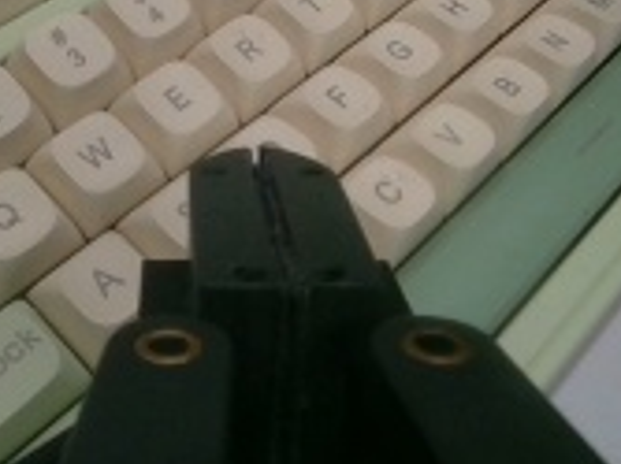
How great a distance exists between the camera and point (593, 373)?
0.553 ft

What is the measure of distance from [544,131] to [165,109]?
0.074 metres

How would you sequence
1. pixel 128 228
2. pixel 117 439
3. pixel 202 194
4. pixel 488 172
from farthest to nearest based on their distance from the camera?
pixel 488 172, pixel 128 228, pixel 202 194, pixel 117 439

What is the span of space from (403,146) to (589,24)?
57mm

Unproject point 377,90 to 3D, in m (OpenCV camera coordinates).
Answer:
(0.012, -0.027, 0.154)

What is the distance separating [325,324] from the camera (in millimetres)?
76

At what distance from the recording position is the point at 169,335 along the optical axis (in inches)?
2.68

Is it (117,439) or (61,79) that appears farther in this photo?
(61,79)

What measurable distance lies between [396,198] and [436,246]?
0.011 m

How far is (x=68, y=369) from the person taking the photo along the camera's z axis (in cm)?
11.5

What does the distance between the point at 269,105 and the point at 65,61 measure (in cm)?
3.9

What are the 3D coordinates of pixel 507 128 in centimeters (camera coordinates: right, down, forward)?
(3.6, -2.0, 16.0)

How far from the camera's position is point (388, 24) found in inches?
6.51

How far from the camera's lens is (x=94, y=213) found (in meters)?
0.129

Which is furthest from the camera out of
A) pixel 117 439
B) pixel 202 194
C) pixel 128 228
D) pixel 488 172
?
pixel 488 172

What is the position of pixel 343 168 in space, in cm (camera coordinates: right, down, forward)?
(0.5, -1.2, 14.8)

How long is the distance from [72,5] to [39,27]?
0.016m

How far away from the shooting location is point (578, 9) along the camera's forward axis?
0.180m

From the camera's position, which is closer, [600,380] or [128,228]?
[128,228]

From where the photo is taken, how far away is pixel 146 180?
0.135 meters

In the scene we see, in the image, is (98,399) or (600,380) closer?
(98,399)

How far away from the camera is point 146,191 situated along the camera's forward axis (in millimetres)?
136

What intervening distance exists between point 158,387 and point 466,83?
0.116 metres
